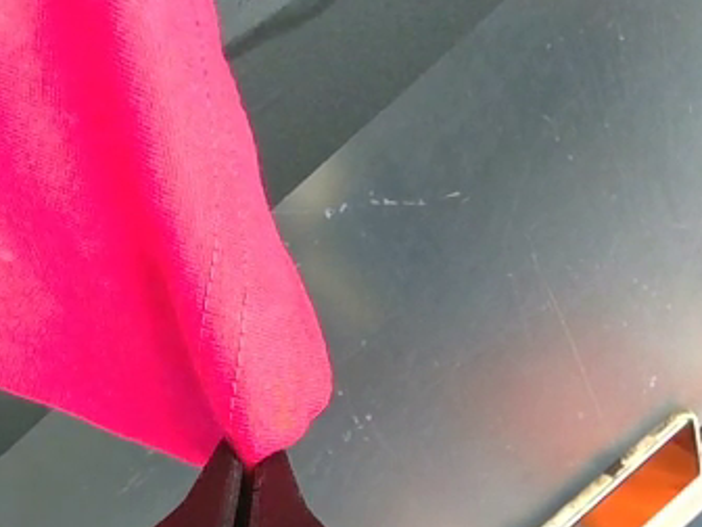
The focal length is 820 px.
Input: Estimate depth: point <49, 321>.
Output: Approx. 18.8 centimeters.
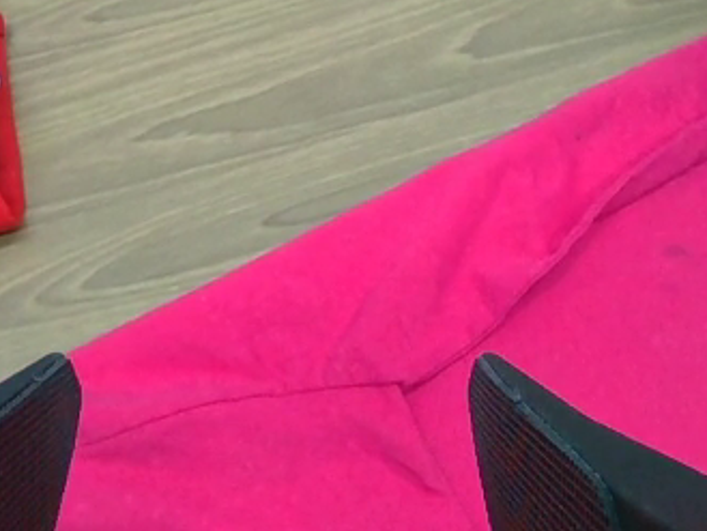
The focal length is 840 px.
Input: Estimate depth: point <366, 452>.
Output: Approx. 37.2 centimeters.
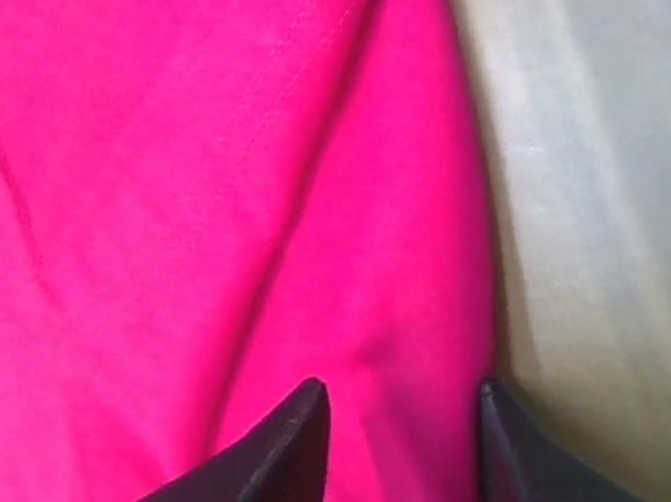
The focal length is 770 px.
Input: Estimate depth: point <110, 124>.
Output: Approx. 21.1 centimeters.
